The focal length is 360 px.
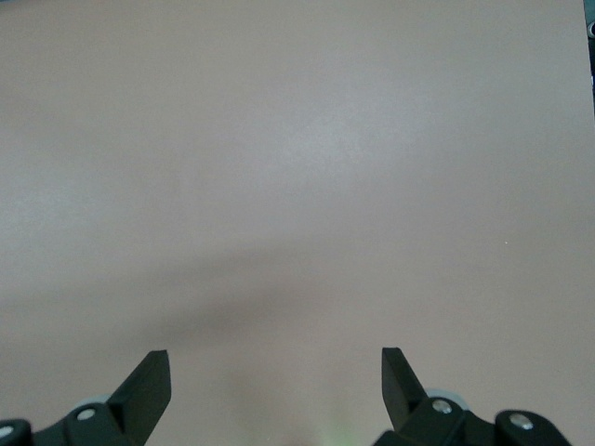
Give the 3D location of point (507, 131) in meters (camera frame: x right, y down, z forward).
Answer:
(0.375, -0.168, 0.645)

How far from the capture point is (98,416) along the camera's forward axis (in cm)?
10.6

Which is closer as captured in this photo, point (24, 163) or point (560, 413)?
point (24, 163)

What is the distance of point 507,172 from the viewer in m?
0.652

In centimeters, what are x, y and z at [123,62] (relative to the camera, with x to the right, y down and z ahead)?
(-31.0, -28.4, 62.6)

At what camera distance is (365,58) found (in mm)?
630

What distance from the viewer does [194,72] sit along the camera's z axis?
24.76 inches

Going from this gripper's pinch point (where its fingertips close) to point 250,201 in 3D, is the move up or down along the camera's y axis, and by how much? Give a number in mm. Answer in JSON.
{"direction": "up", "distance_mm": 102}

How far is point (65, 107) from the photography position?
0.632 meters

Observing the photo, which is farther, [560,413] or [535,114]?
[560,413]

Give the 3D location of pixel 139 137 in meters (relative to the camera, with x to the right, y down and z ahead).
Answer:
(-0.285, -0.155, 0.639)

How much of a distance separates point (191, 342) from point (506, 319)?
0.596 m

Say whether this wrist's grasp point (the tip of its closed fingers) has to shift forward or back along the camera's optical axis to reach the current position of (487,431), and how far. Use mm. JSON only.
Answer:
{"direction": "back", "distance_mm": 64}

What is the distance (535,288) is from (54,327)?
2.972ft

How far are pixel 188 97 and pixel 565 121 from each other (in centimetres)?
67.9

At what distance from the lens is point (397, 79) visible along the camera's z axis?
63.4cm

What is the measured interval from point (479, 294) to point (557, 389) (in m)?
0.252

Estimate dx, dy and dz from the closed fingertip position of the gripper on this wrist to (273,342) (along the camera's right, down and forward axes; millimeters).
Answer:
(-38, 162, 512)

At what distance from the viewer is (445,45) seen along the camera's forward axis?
0.629 metres

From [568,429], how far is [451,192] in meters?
0.527

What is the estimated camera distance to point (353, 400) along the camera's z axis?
68.9 cm

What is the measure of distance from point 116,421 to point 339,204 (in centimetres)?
56.7

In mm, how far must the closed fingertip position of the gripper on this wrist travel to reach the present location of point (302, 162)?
512

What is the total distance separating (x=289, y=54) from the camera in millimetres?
628
